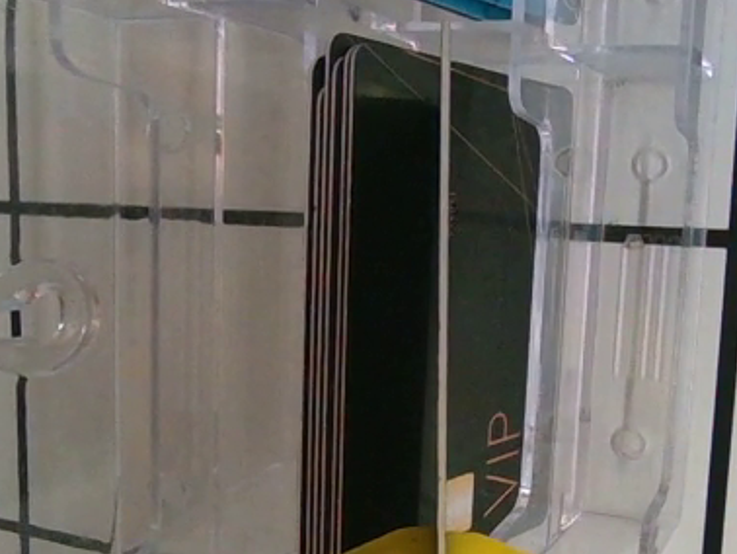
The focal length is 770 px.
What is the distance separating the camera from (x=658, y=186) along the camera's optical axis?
162mm

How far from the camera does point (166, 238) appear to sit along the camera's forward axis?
215 millimetres

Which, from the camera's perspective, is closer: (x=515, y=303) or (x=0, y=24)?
(x=515, y=303)

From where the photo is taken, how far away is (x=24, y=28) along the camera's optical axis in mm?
229

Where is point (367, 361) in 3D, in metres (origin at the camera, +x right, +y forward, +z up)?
(0.000, 0.111, -0.012)

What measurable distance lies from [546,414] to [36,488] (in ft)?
0.531

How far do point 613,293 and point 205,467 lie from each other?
0.120 m

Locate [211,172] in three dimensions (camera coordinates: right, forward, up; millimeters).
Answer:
(-41, 207, 27)

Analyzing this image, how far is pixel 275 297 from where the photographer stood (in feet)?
0.665

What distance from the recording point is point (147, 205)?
21.6 centimetres

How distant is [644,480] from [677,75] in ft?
0.291

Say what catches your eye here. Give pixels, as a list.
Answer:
- clear plastic box (77, 307)

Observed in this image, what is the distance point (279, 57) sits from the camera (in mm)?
197

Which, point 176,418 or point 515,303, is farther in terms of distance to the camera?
point 176,418

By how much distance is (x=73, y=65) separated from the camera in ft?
0.730

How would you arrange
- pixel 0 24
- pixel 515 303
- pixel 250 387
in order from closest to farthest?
pixel 515 303 → pixel 250 387 → pixel 0 24

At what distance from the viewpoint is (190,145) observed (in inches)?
8.23

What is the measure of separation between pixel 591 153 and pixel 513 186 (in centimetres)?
4.1
